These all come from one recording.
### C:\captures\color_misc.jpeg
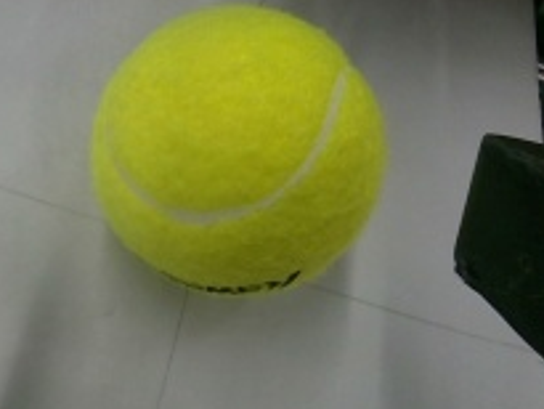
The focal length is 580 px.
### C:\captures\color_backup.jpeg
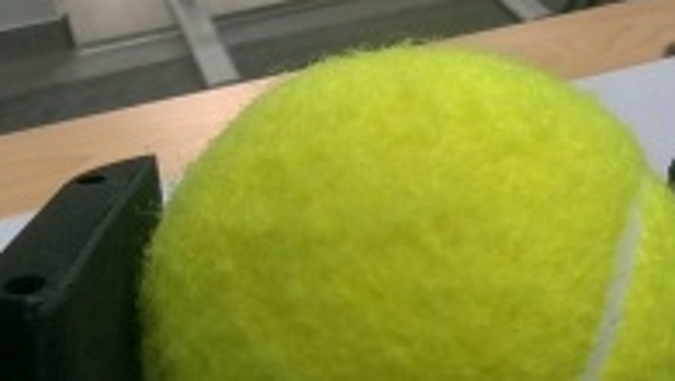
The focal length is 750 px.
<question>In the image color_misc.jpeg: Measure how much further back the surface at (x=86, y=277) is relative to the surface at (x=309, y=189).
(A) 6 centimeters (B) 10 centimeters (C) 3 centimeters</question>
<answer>C</answer>
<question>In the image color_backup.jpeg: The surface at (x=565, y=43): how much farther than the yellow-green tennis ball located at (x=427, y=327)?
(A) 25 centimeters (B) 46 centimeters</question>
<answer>B</answer>
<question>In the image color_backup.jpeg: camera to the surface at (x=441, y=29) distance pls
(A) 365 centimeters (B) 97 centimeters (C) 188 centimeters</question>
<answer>C</answer>
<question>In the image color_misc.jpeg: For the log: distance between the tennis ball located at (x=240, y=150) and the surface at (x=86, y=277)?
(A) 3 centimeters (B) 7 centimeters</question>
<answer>B</answer>
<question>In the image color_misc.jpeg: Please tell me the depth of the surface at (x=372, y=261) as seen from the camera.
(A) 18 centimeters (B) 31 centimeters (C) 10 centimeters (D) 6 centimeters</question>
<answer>A</answer>
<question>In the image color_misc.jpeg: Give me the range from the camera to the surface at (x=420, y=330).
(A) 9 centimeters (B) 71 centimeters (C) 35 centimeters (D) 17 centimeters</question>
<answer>D</answer>
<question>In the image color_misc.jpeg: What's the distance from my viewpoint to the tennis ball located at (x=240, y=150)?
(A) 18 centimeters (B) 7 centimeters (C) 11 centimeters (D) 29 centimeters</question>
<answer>C</answer>
